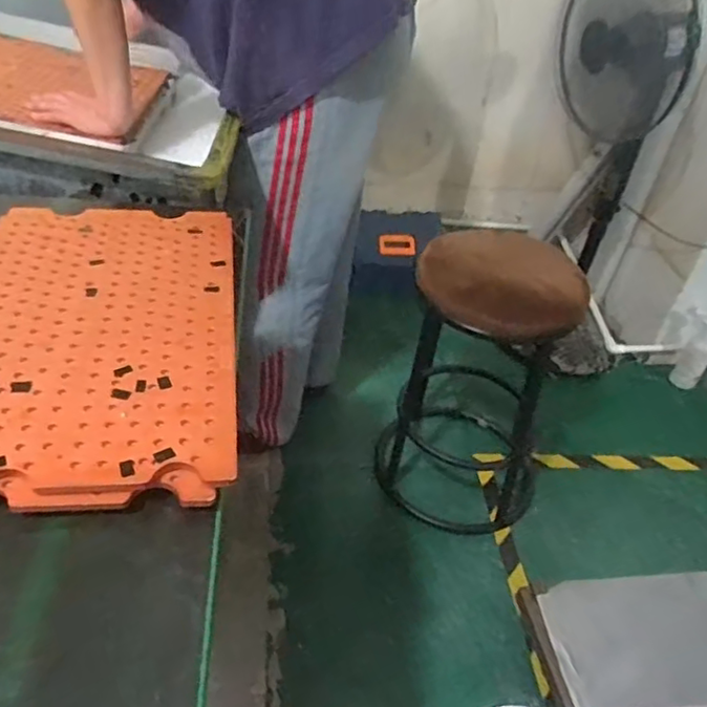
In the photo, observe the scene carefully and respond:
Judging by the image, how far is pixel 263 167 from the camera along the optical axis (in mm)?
1009

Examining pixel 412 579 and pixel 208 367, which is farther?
pixel 412 579

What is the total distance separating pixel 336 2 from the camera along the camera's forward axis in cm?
86.0

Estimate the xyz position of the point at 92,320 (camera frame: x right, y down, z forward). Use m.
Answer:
(-0.236, -0.029, 0.566)

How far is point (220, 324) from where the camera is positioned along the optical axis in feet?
1.914

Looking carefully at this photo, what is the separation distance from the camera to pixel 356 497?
4.498ft

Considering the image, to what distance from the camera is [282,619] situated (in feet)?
3.796

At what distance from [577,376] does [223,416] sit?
1.270m

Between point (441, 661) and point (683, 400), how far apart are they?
2.785 ft

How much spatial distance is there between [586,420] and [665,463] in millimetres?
211

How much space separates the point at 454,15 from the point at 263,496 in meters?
1.191

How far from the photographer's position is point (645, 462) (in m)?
1.419

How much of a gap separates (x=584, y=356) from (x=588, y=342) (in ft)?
0.112

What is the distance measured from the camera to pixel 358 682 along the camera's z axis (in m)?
1.122

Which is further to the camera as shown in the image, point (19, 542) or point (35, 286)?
point (35, 286)

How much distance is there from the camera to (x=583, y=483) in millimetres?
1386

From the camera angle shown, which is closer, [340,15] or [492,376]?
[340,15]

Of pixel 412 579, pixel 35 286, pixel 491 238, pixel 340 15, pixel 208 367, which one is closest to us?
pixel 208 367

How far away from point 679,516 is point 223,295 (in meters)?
1.124

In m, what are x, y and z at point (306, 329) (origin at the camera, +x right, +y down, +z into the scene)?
(-0.093, -0.045, 1.237)

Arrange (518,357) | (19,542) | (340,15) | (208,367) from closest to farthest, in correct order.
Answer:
(19,542) < (208,367) < (340,15) < (518,357)

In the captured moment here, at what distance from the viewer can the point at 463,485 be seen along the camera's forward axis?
53.75 inches

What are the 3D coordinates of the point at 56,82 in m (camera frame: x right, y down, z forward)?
(-0.523, -0.475, 1.098)
